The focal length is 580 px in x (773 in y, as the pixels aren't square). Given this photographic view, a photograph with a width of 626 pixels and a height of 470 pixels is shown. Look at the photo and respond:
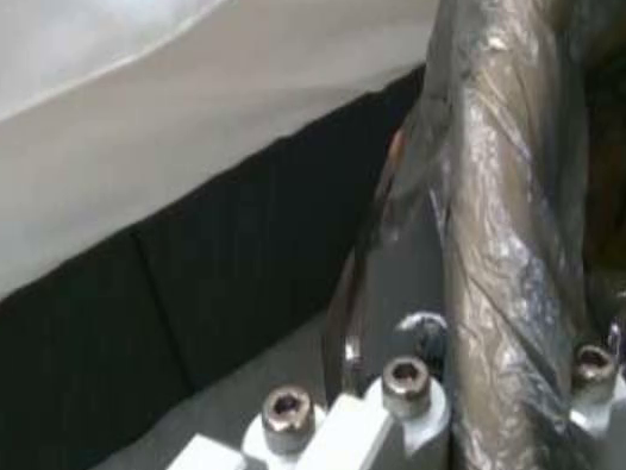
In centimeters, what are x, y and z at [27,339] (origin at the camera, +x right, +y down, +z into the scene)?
(-16.9, 4.7, 36.8)

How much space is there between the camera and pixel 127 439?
1.456ft

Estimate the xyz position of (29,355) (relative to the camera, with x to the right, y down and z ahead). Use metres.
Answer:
(-0.171, 0.055, 0.375)

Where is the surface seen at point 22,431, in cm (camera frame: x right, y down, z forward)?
(-18.9, 9.6, 40.3)

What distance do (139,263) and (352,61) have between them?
0.575ft

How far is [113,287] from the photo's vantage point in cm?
37.0

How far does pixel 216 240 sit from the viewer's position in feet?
1.245

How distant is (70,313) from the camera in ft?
1.209

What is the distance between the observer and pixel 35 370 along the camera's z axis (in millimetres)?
382

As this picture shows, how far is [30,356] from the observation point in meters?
0.375

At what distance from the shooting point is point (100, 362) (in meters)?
0.397

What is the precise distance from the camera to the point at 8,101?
20.2 cm

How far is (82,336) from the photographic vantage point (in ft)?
1.251
